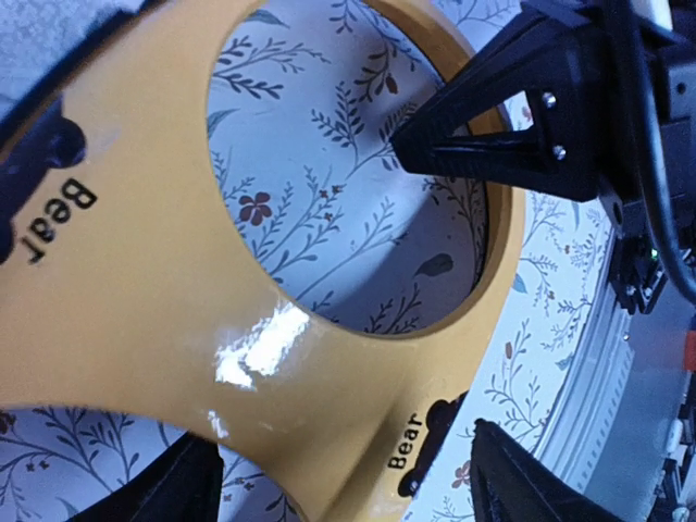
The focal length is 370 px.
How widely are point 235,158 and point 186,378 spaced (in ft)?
0.318

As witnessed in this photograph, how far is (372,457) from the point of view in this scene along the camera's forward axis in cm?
9.7

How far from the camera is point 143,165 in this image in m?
0.069

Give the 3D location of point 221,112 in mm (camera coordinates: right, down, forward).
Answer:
(-51, -59, 140)

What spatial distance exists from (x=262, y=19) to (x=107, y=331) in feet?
0.518

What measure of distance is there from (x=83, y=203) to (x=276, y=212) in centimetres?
9.1

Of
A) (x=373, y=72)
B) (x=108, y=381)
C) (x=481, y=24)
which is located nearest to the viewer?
(x=108, y=381)

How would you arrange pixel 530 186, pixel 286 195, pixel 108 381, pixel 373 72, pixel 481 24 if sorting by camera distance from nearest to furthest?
pixel 108 381 < pixel 530 186 < pixel 286 195 < pixel 373 72 < pixel 481 24

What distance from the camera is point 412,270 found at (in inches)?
6.96

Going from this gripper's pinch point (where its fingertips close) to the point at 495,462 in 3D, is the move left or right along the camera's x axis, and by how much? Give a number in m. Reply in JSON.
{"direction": "right", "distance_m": 0.038}

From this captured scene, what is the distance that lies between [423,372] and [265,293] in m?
0.057

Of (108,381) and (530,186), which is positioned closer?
(108,381)

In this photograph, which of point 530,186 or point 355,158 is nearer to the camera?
point 530,186

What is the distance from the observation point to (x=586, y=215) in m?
0.273

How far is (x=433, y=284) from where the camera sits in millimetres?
182

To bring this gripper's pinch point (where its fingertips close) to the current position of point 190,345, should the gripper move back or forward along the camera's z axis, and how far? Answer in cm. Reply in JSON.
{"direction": "back", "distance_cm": 2.1}

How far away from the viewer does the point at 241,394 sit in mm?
78

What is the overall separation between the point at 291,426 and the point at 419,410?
0.044 metres

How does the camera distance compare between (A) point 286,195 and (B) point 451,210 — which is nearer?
(A) point 286,195

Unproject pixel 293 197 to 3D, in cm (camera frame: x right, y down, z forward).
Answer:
(-2.1, -2.4, 15.2)

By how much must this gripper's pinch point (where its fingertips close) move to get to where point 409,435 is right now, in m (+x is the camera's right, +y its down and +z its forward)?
(0.020, 0.004, 0.011)

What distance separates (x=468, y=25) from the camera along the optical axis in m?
0.225

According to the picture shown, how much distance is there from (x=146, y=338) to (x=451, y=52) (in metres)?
0.193

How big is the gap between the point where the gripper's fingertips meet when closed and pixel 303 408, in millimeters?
19

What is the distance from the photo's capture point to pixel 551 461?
0.226 m

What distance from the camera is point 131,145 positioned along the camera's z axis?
68 mm

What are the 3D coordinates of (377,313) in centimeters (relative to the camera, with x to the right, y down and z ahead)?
(1.5, 2.6, 16.6)
